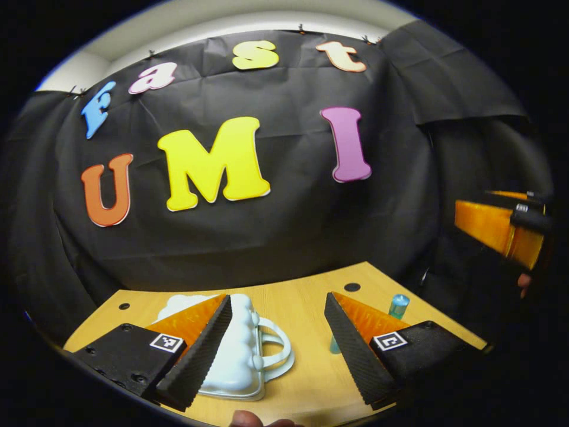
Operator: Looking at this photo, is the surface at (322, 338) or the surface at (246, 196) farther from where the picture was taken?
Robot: The surface at (246, 196)
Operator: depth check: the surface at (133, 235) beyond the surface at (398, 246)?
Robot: Nope
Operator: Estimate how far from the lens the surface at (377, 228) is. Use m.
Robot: About 0.667 meters
